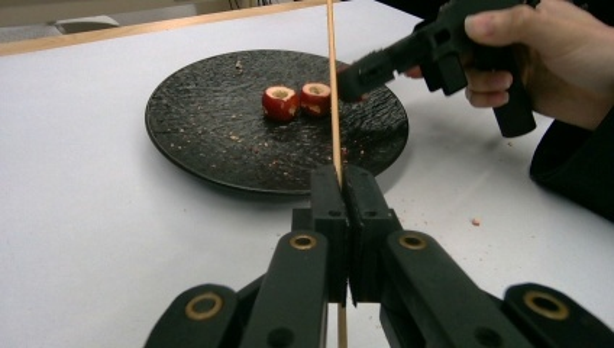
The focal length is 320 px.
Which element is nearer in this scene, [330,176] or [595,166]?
[330,176]

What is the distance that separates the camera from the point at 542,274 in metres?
0.189

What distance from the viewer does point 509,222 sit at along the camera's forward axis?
0.715 feet

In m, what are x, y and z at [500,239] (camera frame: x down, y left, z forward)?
(0.043, -0.128, 0.207)

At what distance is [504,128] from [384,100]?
0.098 meters

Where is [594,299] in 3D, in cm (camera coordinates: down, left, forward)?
(7.2, -16.5, 18.0)

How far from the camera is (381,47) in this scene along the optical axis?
431 mm

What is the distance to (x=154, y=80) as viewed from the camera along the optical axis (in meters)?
0.312

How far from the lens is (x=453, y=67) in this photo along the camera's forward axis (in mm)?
203

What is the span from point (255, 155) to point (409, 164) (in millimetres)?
123

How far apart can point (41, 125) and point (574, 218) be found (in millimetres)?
411

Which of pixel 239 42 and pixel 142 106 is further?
pixel 239 42

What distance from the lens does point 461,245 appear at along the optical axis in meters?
0.200

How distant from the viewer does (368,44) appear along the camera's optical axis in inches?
17.19

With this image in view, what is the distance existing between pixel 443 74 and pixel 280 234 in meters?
0.149

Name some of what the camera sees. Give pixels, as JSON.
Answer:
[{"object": "thin wooden skewer", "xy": [333, 87]}]

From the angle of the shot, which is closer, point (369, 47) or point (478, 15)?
point (478, 15)

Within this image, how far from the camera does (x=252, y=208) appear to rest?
8.12 inches
